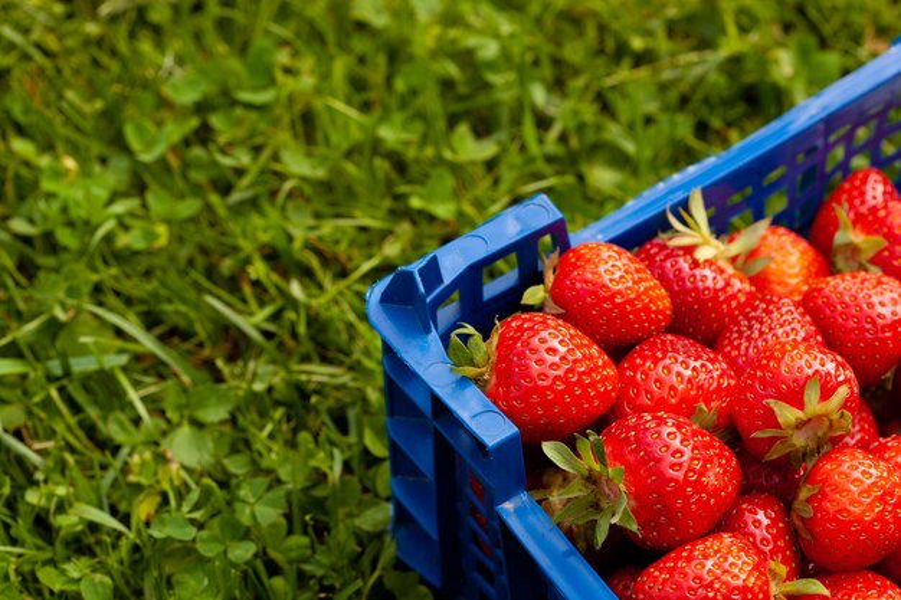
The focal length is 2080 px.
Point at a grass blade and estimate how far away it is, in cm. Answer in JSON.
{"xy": [147, 343], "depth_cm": 69.0}
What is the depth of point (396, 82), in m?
0.784
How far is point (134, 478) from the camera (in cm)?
64.6
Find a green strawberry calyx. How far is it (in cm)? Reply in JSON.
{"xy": [589, 488], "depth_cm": 53.9}
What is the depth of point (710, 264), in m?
0.608
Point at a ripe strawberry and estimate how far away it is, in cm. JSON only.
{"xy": [649, 479], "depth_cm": 53.3}
